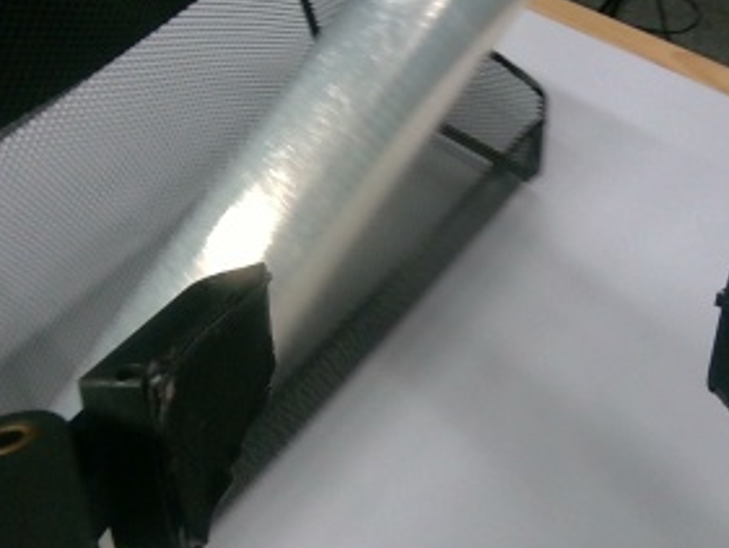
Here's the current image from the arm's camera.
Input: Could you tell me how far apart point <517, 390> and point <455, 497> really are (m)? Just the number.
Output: 0.056
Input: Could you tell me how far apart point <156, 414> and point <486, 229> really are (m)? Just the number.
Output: 0.259
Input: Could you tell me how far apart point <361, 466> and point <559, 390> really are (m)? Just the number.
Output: 0.098
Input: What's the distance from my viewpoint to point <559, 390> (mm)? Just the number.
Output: 257
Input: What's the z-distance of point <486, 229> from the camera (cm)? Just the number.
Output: 30.6
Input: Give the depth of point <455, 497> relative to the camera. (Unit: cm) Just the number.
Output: 24.5
